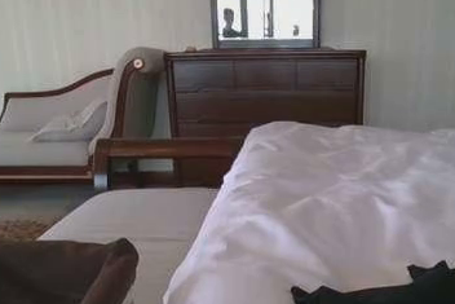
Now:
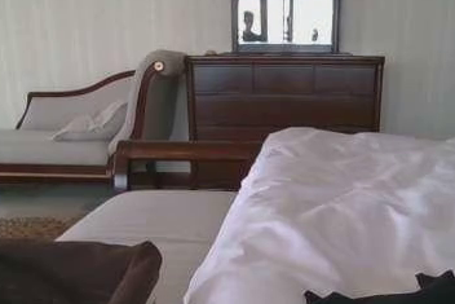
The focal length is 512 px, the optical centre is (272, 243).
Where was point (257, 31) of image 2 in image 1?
[238, 28]
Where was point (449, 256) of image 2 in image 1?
[440, 247]
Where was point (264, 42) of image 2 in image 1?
[244, 38]
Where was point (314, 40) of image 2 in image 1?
[295, 35]
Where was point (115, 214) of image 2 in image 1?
[94, 214]
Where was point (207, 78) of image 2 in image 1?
[187, 75]
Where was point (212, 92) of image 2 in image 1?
[193, 89]
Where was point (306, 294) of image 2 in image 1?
[293, 290]
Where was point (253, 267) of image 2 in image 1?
[237, 263]
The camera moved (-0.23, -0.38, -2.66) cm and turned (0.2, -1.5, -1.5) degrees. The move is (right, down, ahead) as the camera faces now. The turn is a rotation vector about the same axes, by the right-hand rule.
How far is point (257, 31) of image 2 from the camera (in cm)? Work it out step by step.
Same point in image 1: (238, 28)
Lens distortion: small
Without the rotation = (238, 28) rotated by (-0.2, 1.5, 1.5) degrees = (257, 30)
Disparity in y = 30 - 31 = -1 px, too small to triangulate
Depth ≈ 326.0 cm
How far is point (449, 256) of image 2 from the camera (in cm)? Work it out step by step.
Same point in image 1: (440, 247)
Lens distortion: small
Without the rotation = (440, 247) rotated by (-0.2, 1.5, 1.5) degrees = (455, 253)
Disparity in x = 455 - 449 = 6 px, too small to triangulate
Depth ≈ 58.3 cm
